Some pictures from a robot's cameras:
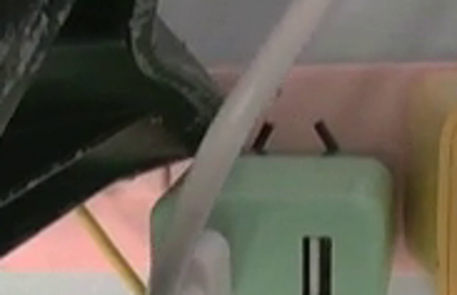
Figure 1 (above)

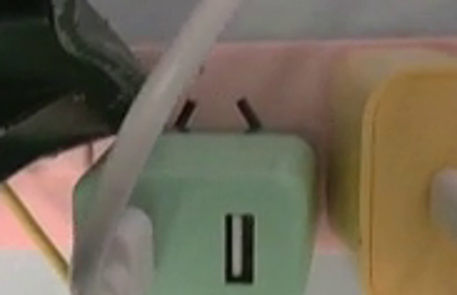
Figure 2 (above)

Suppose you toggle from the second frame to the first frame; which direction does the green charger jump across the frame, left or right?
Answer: right
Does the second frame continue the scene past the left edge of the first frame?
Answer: no
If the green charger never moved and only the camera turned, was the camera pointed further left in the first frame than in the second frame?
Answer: yes
